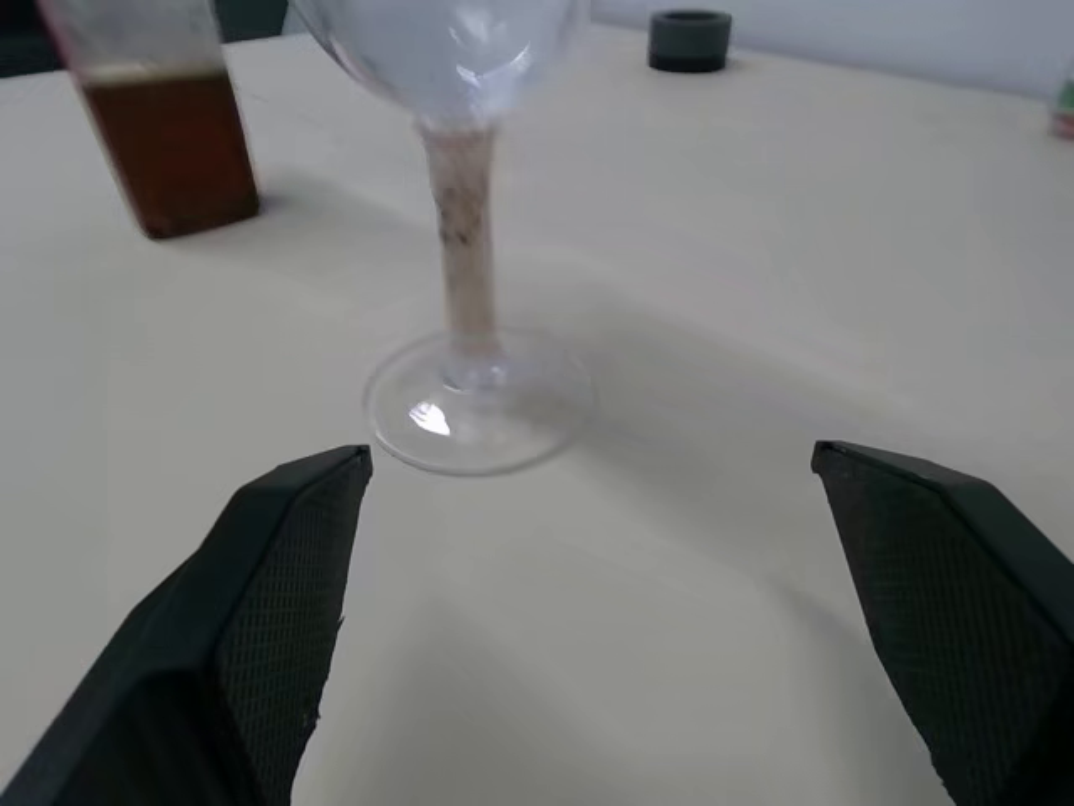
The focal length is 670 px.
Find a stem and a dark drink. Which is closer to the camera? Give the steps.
Stem: at (460, 155), depth ≈ 14.1 cm
Dark drink: at (170, 126), depth ≈ 27.0 cm
Compare the depths: 14.1 < 27.0
Closer to the camera: stem
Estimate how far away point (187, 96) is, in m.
0.269
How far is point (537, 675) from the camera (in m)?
0.124
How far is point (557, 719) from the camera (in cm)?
11.6
